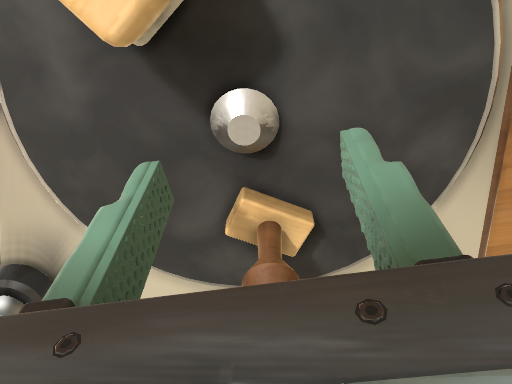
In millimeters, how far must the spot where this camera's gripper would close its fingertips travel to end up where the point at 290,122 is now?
51

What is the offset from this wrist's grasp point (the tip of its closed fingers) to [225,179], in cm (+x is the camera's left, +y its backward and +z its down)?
(1.6, -5.9, 0.3)

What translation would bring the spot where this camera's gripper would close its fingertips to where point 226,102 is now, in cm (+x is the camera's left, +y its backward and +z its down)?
(1.3, -2.9, -3.3)

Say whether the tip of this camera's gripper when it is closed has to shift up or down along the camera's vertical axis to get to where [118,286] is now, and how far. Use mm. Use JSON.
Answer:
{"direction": "down", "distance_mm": 36}

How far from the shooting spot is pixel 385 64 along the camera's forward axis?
0.176 m

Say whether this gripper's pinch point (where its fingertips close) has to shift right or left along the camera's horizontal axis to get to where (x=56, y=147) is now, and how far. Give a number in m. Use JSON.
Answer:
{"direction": "left", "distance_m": 0.105}

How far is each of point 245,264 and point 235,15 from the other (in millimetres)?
149

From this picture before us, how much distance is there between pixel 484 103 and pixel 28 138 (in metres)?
0.234

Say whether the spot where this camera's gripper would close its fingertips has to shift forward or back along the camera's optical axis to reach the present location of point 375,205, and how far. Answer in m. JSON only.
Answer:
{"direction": "back", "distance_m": 0.052}

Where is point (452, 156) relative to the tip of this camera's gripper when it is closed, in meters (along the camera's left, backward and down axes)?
(-0.107, -0.050, -0.009)

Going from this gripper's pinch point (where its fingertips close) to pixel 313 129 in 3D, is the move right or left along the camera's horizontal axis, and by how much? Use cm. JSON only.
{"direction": "right", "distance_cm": 3.1}

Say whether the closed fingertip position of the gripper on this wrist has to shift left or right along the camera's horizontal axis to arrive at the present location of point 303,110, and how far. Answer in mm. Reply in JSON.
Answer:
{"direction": "right", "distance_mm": 25}

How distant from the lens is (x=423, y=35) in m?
0.169

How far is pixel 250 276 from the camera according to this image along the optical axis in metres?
0.172

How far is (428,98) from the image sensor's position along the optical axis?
0.185 meters

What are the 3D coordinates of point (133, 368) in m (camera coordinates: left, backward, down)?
(0.019, -0.057, 0.027)

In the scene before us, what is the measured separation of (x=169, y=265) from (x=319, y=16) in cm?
17.2

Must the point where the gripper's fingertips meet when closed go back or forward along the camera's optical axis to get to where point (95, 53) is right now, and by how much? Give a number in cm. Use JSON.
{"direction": "forward", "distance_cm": 2.3}

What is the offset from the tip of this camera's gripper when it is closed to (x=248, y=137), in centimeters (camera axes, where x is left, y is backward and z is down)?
(0.2, -3.1, -1.7)

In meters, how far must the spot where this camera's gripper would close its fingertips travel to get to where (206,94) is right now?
0.055
